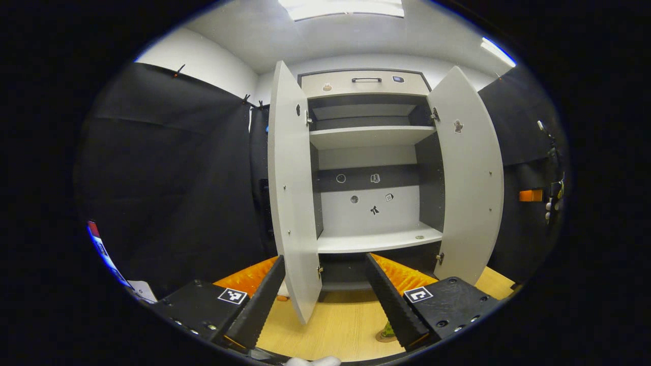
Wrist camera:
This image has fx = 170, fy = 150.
Which lies at a shorter distance from the camera: the spot at x=216, y=120 or the spot at x=263, y=213?
spot at x=216, y=120

distance from camera to the spot at x=265, y=107, in inches? Just the number.
44.4

Assess if the spot at x=374, y=88 is at a larger distance from the camera than the spot at x=349, y=261.
No.

What's the distance to the spot at x=316, y=230 from the camera position, in inches? Just the number.
22.5

Check: the spot at x=451, y=108 nearer than 30 inches to camera?
Yes.

